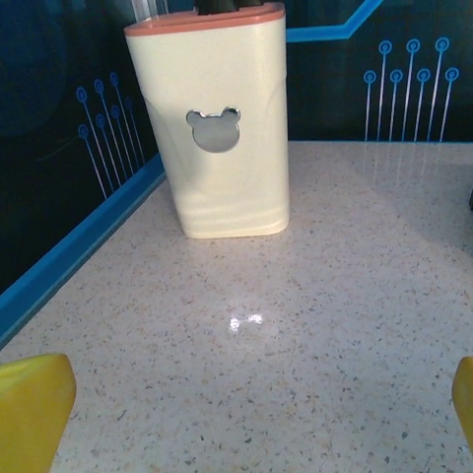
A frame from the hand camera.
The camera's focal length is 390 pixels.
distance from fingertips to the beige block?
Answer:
about 275 mm
